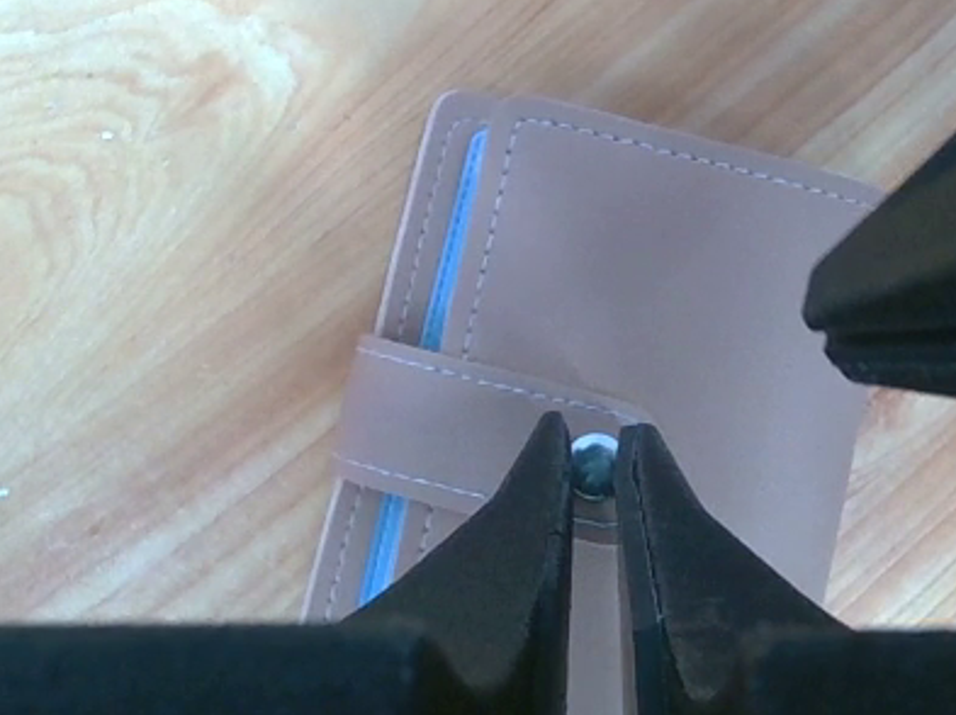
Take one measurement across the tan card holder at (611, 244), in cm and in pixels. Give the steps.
Real size ≈ 8.6 cm
Opposite edges: (359, 346), (851, 441)
Size in the image = sqrt((851 - 359)^2 + (441 - 346)^2) = 501 px
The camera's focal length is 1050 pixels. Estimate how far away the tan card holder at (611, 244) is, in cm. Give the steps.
Depth = focal length * real size / size in the image = 1050 * 8.6 / 501 = 18.0 cm
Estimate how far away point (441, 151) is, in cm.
17.2
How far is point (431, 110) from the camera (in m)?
0.17
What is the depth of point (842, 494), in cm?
18.4
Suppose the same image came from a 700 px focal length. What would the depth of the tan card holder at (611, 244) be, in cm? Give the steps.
Depth = focal length * real size / size in the image = 700 * 8.6 / 501 = 12.0 cm
